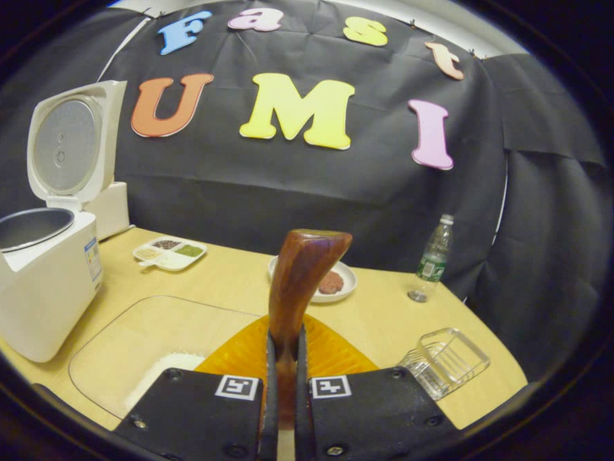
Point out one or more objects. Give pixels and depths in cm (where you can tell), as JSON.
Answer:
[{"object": "clear holder", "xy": [447, 360]}, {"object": "small divided dish", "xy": [170, 251], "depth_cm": 47.8}, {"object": "plate", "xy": [347, 281], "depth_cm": 50.3}, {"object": "clear tray", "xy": [151, 342]}, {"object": "light wooden table", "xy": [227, 274], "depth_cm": 46.1}, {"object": "water bottle", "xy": [433, 259]}]

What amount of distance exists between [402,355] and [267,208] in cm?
58.7

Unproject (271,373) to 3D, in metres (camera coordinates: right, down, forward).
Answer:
(-0.013, 0.068, 0.074)

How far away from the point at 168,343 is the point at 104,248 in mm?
416

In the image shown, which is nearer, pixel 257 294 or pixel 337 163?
pixel 257 294

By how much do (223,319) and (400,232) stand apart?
26.85 inches

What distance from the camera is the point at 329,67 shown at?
0.608m

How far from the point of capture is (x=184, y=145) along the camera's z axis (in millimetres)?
600

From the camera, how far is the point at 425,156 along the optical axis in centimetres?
70.1

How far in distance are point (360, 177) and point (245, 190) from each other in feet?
1.251

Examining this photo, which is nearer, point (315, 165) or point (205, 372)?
point (205, 372)

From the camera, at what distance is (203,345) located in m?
0.238

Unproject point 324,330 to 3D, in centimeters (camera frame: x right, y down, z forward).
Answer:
(1.2, 6.6, 11.7)

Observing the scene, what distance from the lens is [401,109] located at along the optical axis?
66.7 cm

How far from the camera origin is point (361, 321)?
373mm

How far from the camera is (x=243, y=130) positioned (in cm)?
62.4

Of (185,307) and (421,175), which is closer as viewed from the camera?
(185,307)

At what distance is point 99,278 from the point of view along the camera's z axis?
0.761ft
